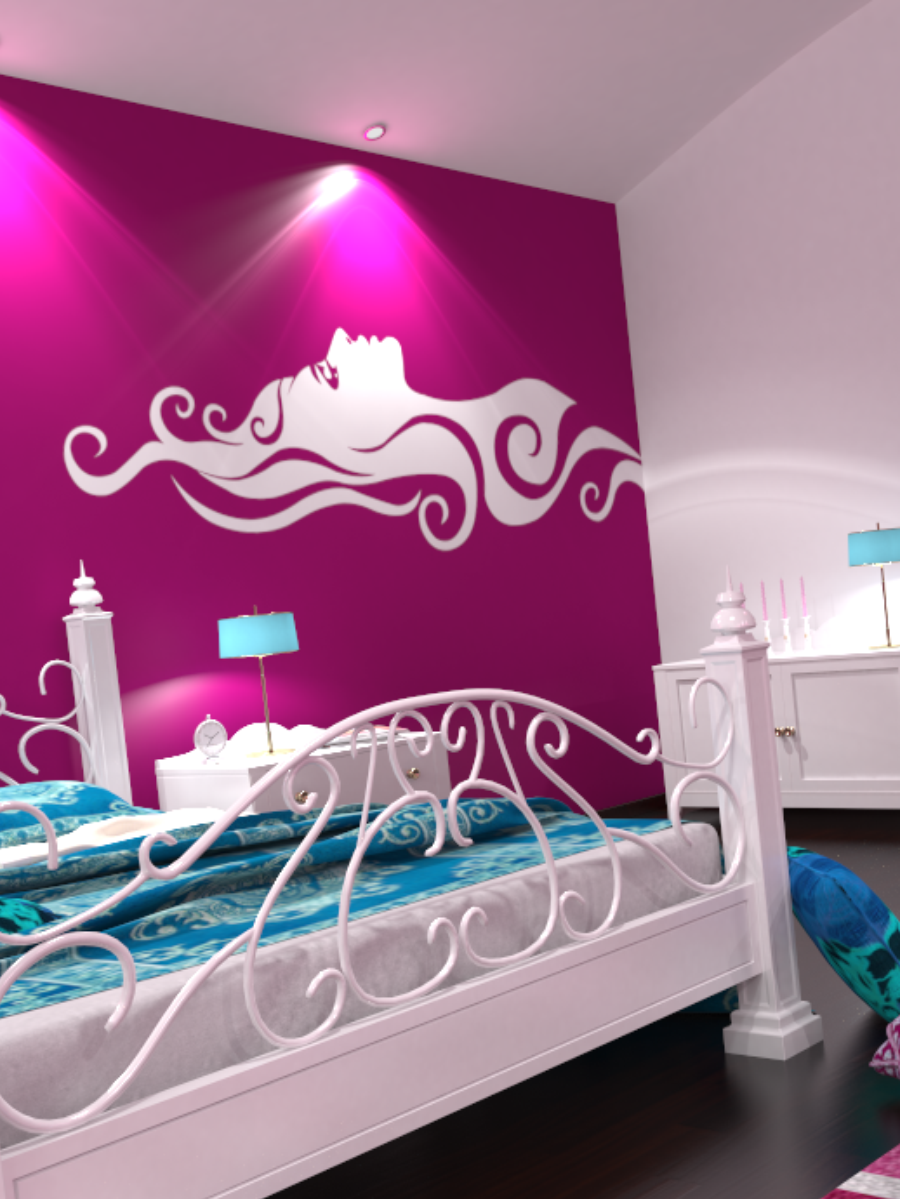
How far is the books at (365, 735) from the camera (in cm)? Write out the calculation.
Endpoints: (329, 739), (413, 737)
Physical span ≈ 25.6 cm
Span in the image = sqrt((413 - 329)^2 + (739 - 737)^2) = 84 px
Focal length ≈ 1540 px
Depth = focal length * physical span / span in the image = 1540 * 25.6 / 84 = 469.3 cm
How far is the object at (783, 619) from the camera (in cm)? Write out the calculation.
Endpoints: (780, 579), (789, 652)
Physical span ≈ 27.3 cm
Span in the image = sqrt((789 - 780)^2 + (652 - 579)^2) = 74 px
Depth = focal length * physical span / span in the image = 1540 * 27.3 / 74 = 568.1 cm
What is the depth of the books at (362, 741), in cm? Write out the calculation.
Endpoints: (325, 747), (407, 736)
Physical span ≈ 25.4 cm
Span in the image = sqrt((407 - 325)^2 + (747 - 736)^2) = 83 px
Depth = focal length * physical span / span in the image = 1540 * 25.4 / 83 = 471.3 cm
